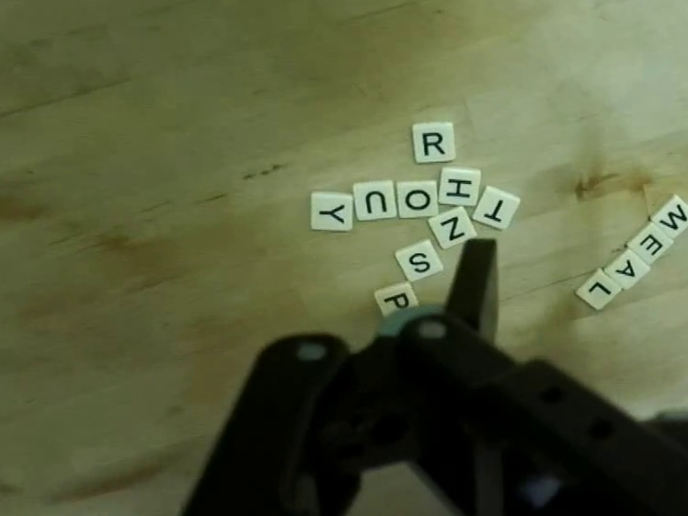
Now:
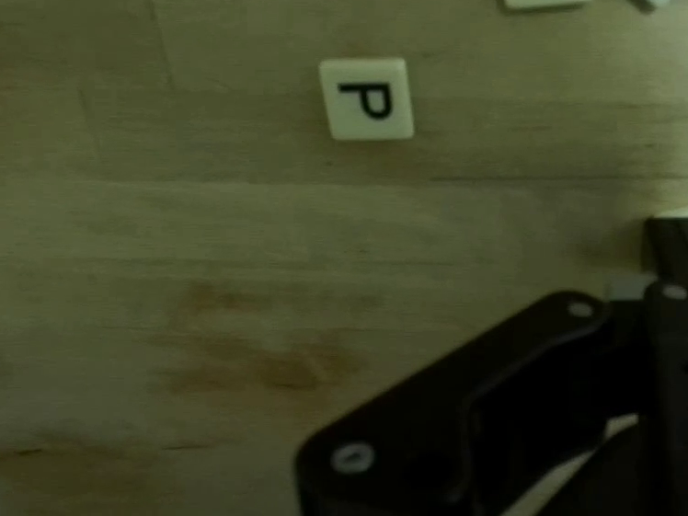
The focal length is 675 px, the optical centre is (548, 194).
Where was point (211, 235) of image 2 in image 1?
hidden
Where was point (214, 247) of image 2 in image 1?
hidden
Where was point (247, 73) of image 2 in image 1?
[343, 306]
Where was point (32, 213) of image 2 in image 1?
hidden
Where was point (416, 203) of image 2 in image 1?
hidden
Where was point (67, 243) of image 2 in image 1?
hidden
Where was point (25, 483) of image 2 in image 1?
out of view
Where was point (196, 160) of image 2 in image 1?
hidden
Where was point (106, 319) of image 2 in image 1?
hidden
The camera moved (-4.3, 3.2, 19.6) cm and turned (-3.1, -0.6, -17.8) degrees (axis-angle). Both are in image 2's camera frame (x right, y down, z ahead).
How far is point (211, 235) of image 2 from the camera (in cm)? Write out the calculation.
Same point in image 1: hidden, so can't triangulate
Depth by eye ≈ 17.2 cm
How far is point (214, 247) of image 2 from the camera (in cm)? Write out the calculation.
Same point in image 1: hidden, so can't triangulate
Depth by eye ≈ 17.4 cm
